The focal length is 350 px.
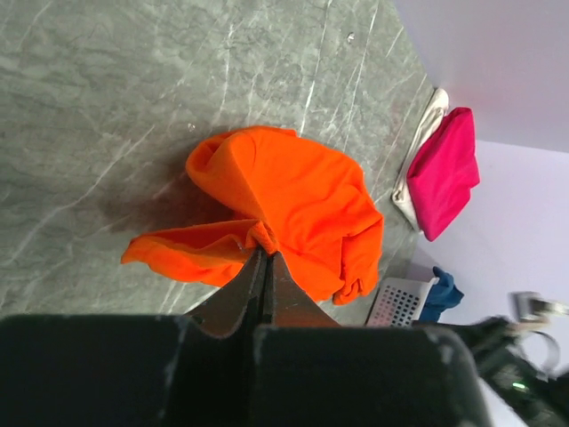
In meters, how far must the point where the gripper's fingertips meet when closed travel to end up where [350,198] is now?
0.34

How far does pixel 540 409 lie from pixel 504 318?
109 mm

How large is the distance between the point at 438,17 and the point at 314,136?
260 mm

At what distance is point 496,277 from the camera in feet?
2.74

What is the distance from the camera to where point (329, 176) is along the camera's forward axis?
1.426 feet

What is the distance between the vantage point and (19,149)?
8.00 inches

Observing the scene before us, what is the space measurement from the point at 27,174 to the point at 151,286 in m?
0.13

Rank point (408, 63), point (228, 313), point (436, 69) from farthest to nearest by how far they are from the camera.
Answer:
point (436, 69), point (408, 63), point (228, 313)

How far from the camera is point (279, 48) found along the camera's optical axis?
34.1 cm

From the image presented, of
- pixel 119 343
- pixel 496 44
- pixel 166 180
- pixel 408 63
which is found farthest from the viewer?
pixel 408 63

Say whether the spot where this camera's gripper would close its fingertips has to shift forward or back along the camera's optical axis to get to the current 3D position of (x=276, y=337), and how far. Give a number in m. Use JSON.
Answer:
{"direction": "back", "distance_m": 0.116}

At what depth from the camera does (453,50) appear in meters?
0.55

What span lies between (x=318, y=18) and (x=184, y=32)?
175mm

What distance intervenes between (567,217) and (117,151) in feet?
3.04

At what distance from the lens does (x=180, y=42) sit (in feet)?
0.86

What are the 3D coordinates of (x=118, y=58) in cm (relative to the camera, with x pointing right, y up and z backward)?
(-11.0, 10.5, -23.1)

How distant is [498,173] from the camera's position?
86.7cm

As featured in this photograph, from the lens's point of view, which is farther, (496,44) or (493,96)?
(493,96)

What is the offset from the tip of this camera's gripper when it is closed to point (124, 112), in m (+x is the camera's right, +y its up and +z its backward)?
(-0.106, 0.091, -0.095)

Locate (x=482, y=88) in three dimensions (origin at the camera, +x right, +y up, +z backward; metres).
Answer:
(0.368, 0.235, -0.637)

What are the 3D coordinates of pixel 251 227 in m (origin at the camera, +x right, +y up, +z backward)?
(-0.015, -0.005, -0.159)

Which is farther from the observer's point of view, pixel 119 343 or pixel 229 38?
pixel 229 38

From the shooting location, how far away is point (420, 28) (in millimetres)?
521

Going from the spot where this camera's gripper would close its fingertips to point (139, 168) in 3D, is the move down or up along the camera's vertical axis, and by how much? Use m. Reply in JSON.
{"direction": "up", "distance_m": 0.054}

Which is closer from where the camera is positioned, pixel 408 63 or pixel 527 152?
pixel 408 63

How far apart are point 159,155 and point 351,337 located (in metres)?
0.27

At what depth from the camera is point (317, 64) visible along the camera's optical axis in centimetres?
39.3
